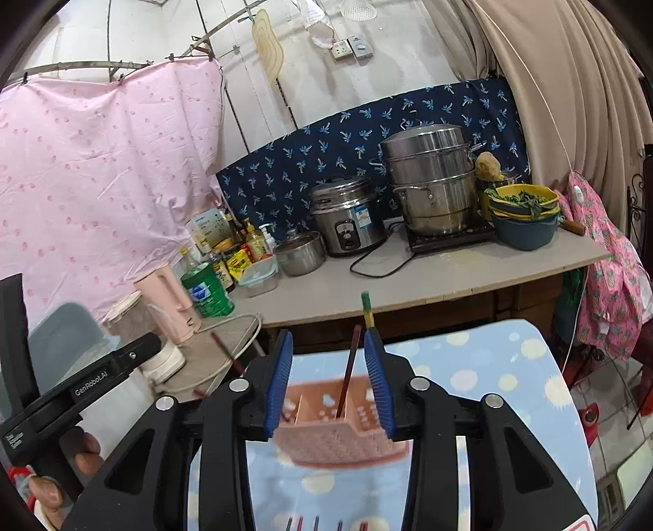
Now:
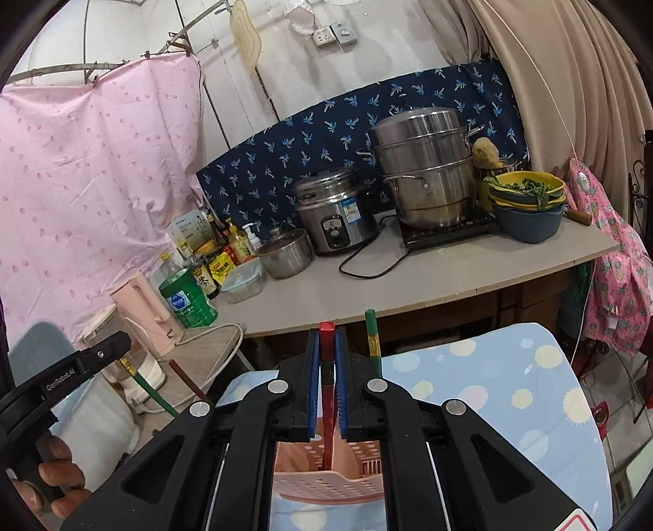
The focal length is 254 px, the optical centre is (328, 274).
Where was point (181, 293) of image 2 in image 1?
[202, 285]
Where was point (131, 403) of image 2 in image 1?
[151, 383]
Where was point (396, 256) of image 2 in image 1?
[403, 259]
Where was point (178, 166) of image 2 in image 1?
[200, 166]
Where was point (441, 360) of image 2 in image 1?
[438, 348]
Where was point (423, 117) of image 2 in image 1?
[430, 133]
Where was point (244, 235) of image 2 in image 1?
[261, 234]
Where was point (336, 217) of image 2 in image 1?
[349, 222]
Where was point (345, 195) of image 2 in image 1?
[357, 202]
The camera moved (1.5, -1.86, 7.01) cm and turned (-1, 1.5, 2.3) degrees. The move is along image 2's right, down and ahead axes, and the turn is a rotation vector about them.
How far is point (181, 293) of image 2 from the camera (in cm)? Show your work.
Match in image 1: (202, 285)
Lens distortion: too large to triangulate
Depth: about 65.8 cm
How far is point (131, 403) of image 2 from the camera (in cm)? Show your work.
Match in image 1: (151, 383)
Lens distortion: too large to triangulate
Depth: about 38.6 cm
